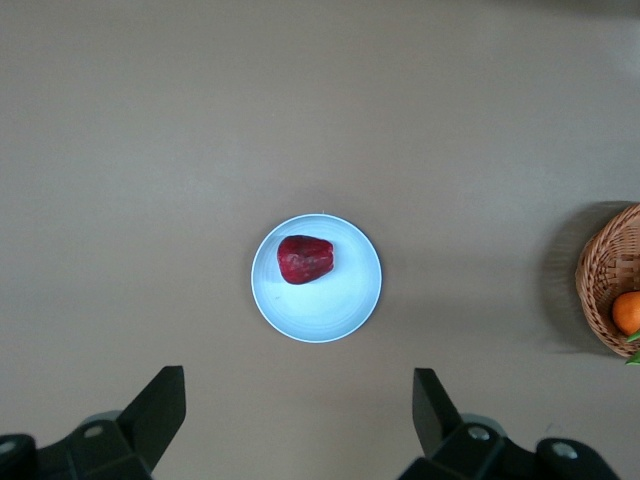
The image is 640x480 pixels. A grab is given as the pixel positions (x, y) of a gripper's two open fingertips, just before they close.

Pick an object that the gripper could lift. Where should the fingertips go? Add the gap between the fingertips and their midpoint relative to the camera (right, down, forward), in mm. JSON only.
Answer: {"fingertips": [[301, 288], [307, 232]], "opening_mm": 83, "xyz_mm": [-28, 23, 562]}

